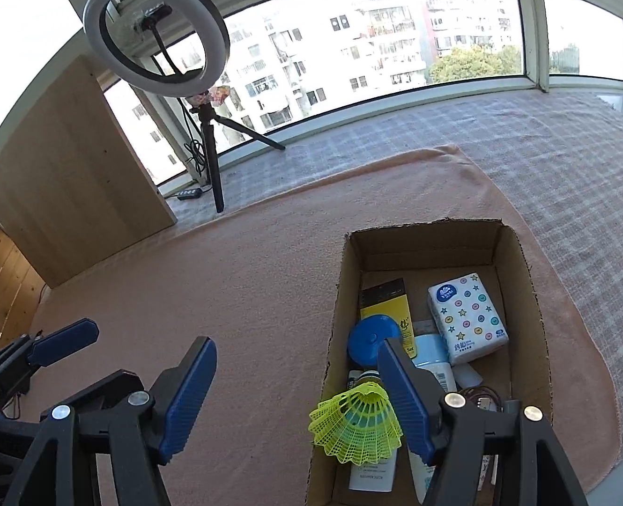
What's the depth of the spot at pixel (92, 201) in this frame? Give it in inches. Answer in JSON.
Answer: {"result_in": 18.9}
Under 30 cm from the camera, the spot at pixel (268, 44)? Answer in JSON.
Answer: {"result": false}
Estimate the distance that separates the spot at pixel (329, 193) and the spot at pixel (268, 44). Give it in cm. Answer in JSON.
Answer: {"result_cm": 34.7}
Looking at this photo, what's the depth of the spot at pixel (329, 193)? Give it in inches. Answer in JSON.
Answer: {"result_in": 17.2}
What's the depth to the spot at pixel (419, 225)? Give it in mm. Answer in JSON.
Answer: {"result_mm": 262}
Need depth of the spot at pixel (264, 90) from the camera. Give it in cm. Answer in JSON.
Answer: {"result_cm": 53.8}
